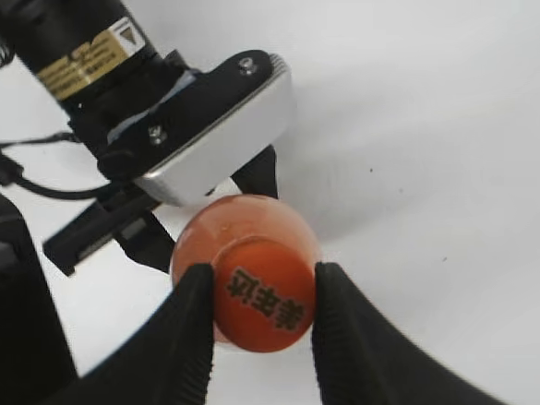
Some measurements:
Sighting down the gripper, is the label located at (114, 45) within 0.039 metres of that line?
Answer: No
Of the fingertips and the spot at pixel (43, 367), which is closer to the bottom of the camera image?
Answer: The spot at pixel (43, 367)
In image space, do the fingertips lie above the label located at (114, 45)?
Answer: No
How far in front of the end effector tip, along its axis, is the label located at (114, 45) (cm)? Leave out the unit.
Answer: 11.6
